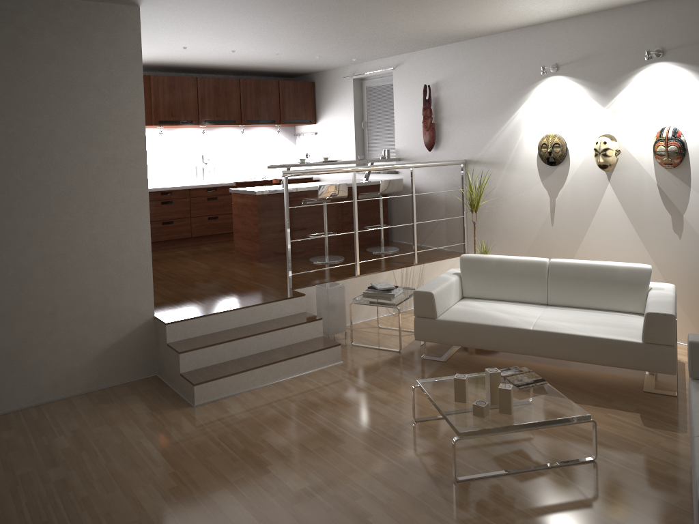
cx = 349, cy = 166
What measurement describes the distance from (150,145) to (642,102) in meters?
6.04

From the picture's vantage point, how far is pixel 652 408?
3719 millimetres

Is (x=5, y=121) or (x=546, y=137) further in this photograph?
(x=546, y=137)

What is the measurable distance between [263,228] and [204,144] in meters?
2.53

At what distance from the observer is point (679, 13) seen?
4.72m

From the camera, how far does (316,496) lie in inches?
115

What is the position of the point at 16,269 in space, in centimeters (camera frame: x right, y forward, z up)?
(-224, 402, -70)

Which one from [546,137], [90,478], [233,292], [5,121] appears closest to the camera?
[90,478]

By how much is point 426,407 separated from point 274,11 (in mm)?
3156

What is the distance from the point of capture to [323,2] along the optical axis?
15.0ft

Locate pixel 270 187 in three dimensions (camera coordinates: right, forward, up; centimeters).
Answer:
(-93, 705, -25)

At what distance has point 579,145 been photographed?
548 centimetres

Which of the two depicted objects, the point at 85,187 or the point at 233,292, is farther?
the point at 233,292

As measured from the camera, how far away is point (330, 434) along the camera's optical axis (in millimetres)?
3526

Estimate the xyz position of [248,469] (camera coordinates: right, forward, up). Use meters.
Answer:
(-0.53, 3.18, -1.61)

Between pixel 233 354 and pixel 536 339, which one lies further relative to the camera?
pixel 233 354

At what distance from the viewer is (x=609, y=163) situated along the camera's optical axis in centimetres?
517

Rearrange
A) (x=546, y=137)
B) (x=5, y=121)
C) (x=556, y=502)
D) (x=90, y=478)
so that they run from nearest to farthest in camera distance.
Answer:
(x=556, y=502) < (x=90, y=478) < (x=5, y=121) < (x=546, y=137)

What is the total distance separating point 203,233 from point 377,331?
3.37 metres

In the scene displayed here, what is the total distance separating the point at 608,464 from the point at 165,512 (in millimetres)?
2233

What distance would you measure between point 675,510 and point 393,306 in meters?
2.48

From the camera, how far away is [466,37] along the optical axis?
20.7ft

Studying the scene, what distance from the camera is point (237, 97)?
26.9ft
